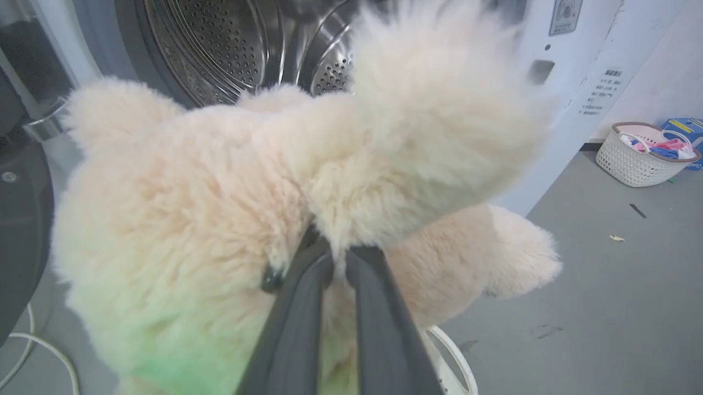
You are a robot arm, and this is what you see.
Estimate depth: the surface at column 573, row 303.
about 60.3 cm
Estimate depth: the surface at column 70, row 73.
about 19.4 cm
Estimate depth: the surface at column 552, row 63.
about 24.1 cm
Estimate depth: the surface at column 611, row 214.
about 82.4 cm
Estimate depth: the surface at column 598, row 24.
about 21.2 cm
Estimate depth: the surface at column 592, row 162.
about 103.6 cm
